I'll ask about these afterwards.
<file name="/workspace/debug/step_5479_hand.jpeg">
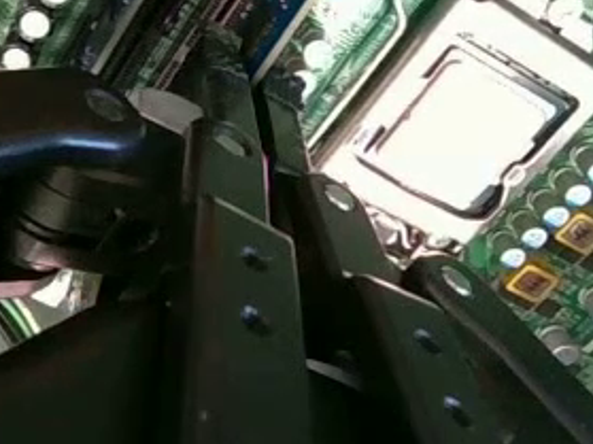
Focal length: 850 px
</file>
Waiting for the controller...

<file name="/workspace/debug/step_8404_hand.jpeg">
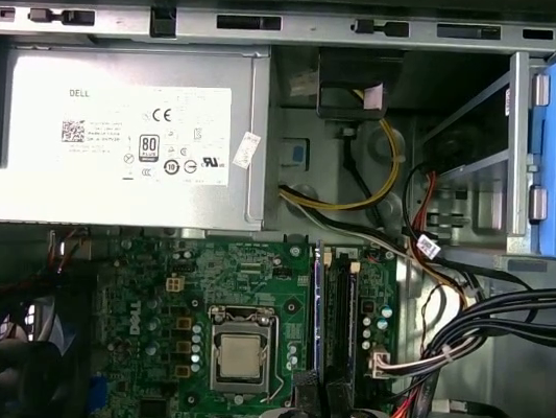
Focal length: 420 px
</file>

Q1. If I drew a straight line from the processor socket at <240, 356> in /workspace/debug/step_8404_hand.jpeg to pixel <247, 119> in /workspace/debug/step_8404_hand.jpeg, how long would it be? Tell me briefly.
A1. Looks like 0.198 metres.

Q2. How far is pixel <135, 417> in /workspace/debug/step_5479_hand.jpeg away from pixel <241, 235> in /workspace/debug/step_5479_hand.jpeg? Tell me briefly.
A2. 0.030 metres

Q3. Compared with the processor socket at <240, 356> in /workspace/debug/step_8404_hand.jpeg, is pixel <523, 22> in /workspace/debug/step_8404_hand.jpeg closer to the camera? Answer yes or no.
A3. Yes

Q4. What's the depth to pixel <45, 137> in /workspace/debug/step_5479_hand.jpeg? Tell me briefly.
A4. Pixel <45, 137> in /workspace/debug/step_5479_hand.jpeg sits about 0.100 metres away.

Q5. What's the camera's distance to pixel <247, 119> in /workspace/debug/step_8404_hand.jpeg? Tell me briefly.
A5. Estimated at 0.182 metres.

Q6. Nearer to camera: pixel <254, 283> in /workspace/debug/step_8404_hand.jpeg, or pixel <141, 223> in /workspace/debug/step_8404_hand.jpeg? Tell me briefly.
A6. Pixel <141, 223> in /workspace/debug/step_8404_hand.jpeg is in front.

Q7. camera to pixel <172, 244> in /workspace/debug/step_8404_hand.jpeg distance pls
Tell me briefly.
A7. About 0.325 metres.

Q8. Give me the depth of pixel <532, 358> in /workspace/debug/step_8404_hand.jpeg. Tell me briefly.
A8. I'd say 0.321 metres.

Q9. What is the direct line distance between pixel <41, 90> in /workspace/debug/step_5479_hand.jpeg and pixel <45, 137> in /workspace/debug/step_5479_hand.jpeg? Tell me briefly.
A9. About 0.010 metres apart.

